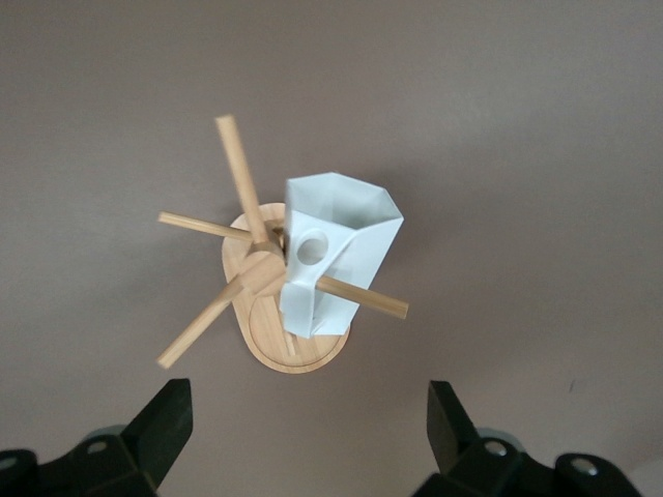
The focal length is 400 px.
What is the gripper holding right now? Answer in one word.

Nothing

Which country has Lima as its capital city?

Lima is the capital of Peru.

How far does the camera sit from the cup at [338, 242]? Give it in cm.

24.4

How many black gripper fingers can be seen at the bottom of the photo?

Two fingers

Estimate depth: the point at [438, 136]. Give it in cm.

50.8

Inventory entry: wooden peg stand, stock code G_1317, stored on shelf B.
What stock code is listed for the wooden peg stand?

The stock code is G_1317.

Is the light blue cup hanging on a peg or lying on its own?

It is hanging on a wooden peg.

